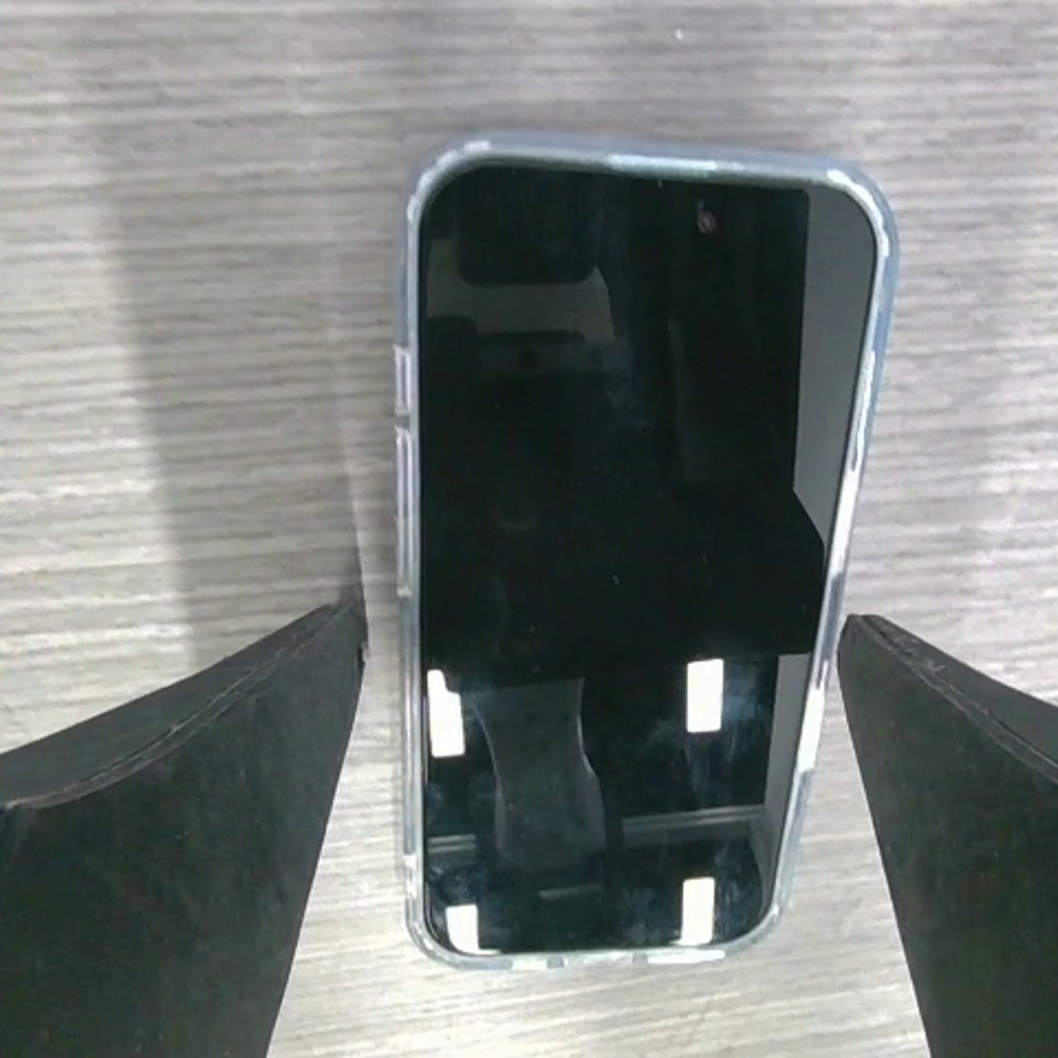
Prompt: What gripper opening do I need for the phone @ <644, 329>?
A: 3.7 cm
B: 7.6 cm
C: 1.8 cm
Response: B: 7.6 cm

